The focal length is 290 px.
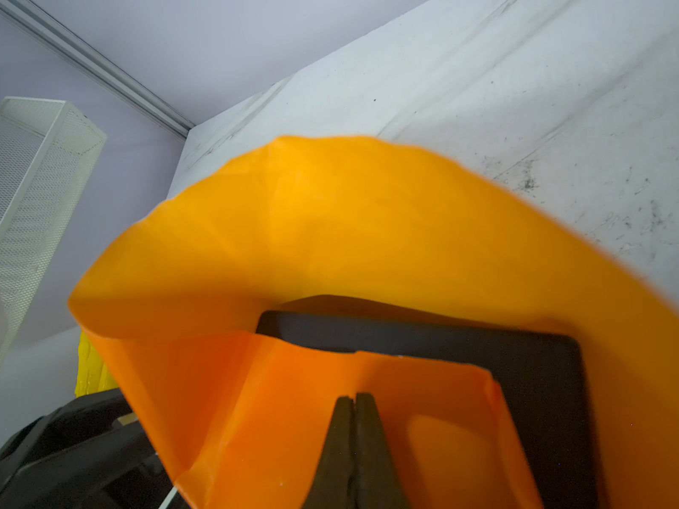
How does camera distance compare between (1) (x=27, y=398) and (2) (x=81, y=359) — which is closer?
(2) (x=81, y=359)

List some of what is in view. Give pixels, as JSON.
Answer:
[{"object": "gift box", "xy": [522, 365]}, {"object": "paper", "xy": [347, 220]}]

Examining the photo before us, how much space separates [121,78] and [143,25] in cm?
13.9

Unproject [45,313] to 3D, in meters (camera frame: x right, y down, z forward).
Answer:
(-0.458, 0.086, 0.474)

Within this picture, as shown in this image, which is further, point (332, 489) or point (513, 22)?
point (513, 22)

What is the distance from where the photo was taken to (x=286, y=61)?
469 millimetres

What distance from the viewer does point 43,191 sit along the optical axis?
1.222ft

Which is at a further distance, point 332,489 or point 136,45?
point 136,45

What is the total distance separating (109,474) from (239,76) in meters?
0.558

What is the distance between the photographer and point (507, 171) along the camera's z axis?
22.4cm

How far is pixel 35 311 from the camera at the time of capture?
0.465m

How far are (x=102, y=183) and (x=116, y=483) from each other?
557mm

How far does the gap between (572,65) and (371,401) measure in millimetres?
289

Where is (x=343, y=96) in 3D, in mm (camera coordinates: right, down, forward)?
(6, -195, 372)

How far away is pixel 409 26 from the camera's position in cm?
34.1

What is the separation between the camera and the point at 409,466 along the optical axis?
0.273 ft

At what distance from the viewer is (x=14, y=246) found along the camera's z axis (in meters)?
0.354

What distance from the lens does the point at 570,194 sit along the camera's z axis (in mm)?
194
